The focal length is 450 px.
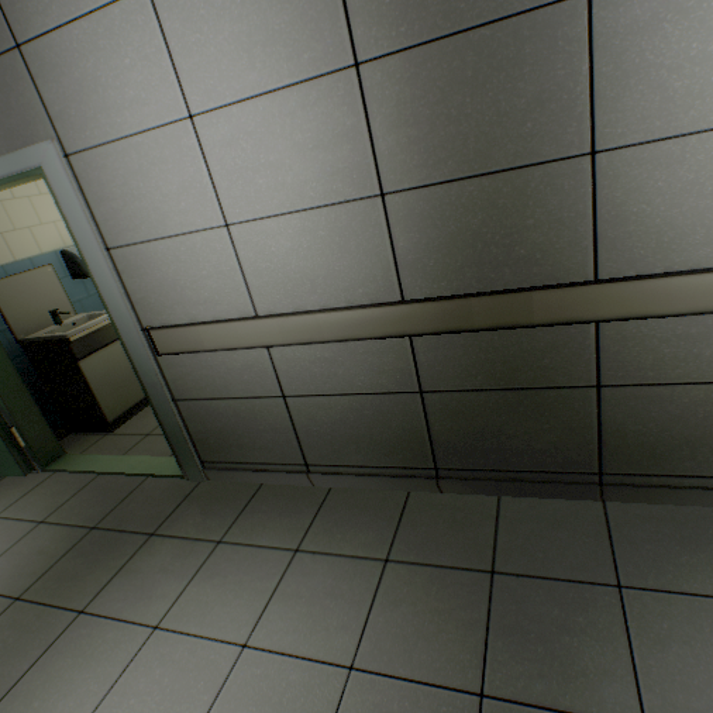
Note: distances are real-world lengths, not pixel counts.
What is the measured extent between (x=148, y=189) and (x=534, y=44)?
6.06 ft

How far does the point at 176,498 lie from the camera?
308 cm

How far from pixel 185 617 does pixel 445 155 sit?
238 cm

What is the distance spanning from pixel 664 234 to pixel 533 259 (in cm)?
47

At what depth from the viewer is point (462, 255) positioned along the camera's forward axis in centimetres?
190

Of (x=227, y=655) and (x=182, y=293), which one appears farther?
(x=182, y=293)

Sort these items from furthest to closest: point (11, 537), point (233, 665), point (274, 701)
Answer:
point (11, 537) > point (233, 665) > point (274, 701)

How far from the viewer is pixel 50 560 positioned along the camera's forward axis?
282 cm

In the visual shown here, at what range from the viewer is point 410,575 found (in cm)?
210

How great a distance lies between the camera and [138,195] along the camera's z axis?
7.62 ft

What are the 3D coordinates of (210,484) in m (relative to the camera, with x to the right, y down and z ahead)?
(-0.98, 0.86, 3.14)

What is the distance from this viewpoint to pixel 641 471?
2.07m

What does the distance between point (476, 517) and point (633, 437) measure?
0.84 m

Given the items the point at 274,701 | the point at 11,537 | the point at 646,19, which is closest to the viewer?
the point at 646,19

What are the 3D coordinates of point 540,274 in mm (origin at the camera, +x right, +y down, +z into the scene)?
(766, -343, 1830)

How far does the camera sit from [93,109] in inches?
86.1

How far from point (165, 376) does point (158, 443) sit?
122cm

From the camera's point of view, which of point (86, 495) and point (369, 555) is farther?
point (86, 495)

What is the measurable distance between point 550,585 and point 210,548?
1.77 metres

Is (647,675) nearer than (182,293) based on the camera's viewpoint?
Yes

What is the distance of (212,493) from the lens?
3.03 metres

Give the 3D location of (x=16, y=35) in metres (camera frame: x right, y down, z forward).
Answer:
(-1.59, -1.50, 2.15)

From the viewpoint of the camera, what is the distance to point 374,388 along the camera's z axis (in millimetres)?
2376
